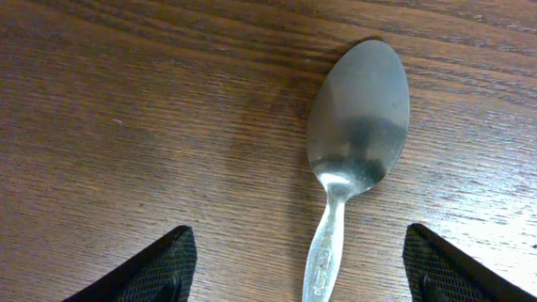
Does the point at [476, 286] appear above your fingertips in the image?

No.

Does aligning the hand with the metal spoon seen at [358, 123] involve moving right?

Yes.

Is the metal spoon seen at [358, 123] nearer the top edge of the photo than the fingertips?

Yes.

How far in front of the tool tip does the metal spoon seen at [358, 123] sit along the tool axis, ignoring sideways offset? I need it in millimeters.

11

